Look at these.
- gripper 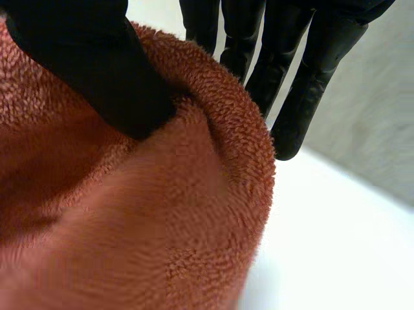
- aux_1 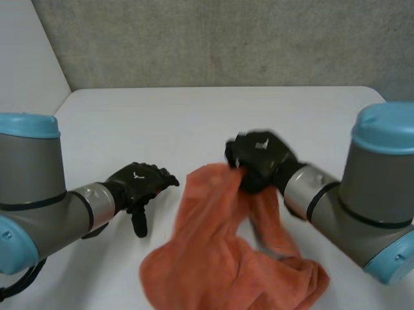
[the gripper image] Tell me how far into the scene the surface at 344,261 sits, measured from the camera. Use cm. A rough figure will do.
34 cm

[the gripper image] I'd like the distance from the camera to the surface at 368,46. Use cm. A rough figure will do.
58 cm

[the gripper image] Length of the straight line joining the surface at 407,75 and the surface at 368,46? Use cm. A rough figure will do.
10 cm

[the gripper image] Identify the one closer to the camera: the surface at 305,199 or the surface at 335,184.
the surface at 305,199

